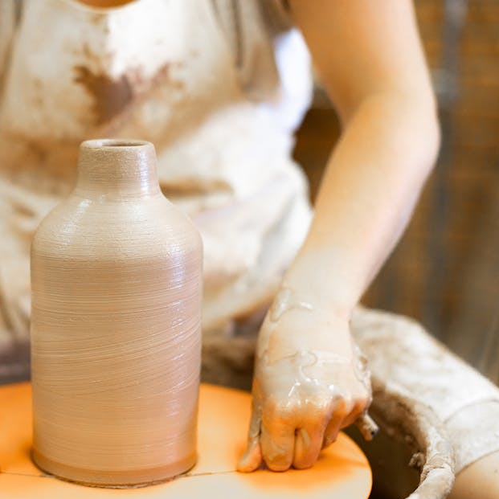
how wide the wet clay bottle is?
~113 millimeters
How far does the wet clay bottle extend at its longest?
~235 millimeters
